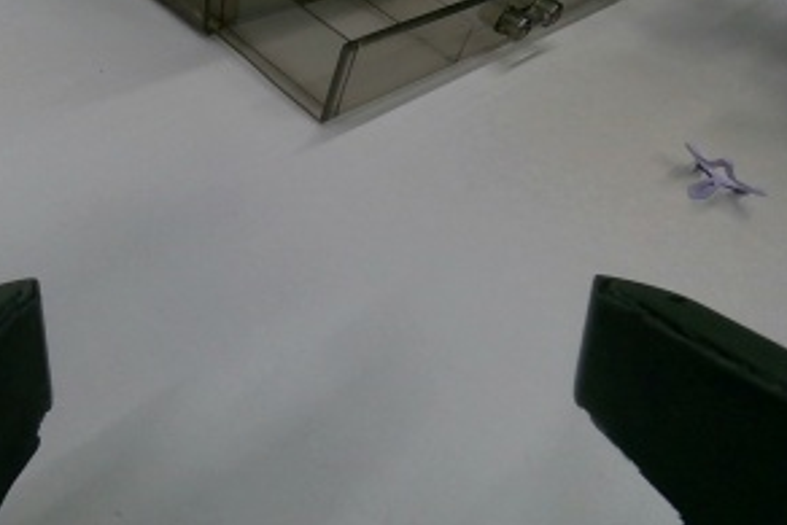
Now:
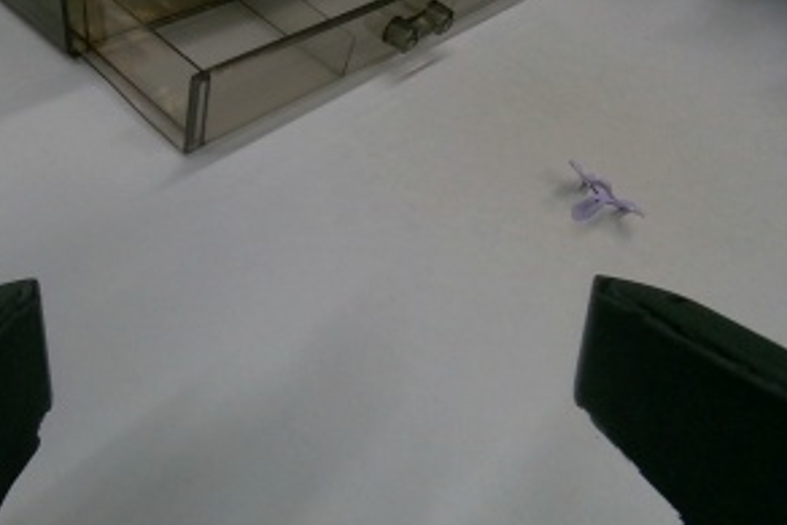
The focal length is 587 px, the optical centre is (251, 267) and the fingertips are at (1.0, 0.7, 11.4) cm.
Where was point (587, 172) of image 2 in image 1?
[704, 153]
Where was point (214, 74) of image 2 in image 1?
[361, 44]
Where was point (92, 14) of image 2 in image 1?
out of view
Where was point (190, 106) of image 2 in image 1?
[335, 74]
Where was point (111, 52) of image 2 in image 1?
[245, 30]
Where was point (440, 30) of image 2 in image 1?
[548, 23]
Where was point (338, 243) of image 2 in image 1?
[470, 208]
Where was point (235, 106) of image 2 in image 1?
[367, 81]
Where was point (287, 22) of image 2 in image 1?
[398, 12]
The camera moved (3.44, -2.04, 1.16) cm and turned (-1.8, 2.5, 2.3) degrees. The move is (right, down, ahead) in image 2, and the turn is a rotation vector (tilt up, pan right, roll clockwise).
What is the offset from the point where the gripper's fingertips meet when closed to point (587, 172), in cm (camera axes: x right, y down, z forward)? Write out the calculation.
Same point in image 1: (704, 153)
Lens distortion: small
Without the rotation = (704, 153) rotated by (1.8, -2.5, -2.3) degrees = (662, 120)
Disparity in x = 662 - 587 = 75 px
Pixels from centre = 662 - 251 = 411 px
Depth = (focal length · move right - pixels from centre · move ahead) / disparity = (587 · 3.44 - 411 · 1.16) / 75 = (2019.28 - 476.76) / 75 = 1542.52 / 75 = 20.6 cm
Right of the camera = (x - centre x) · depth / focal length = (587 - 251) · 20.6 / 587 = 11.8 cm
Down from the camera = (y - centre y) · depth / focal length = (172 - 267) · 20.6 / 587 = -3.3 cm
Offset = (right, down, depth) - fingertips = (11.8, -3.3, 20.6) - (1.0, 0.7, 11.4) = (10.8, -4.0, 9.2) cm
Would the fingertips close on that exact spot? no
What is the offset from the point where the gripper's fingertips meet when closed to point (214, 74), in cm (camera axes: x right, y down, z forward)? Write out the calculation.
Same point in image 1: (361, 44)
Lens distortion: small
Without the rotation = (361, 44) rotated by (1.8, -2.5, -2.3) degrees = (326, 20)
Disparity in x = 326 - 214 = 112 px
Pixels from centre = 326 - 251 = 75 px
Depth = (focal length · move right - pixels from centre · move ahead) / disparity = (587 · 3.44 - 75 · 1.16) / 112 = (2019.28 - 87) / 112 = 1932.28 / 112 = 17.3 cm
Right of the camera = (x - centre x) · depth / focal length = (214 - 251) · 17.3 / 587 = -1.1 cm
Down from the camera = (y - centre y) · depth / focal length = (74 - 267) · 17.3 / 587 = -5.7 cm
Offset = (right, down, depth) - fingertips = (-1.1, -5.7, 17.3) - (1.0, 0.7, 11.4) = (-2.1, -6.4, 5.9) cm
Would the fingertips close on that exact spot? no
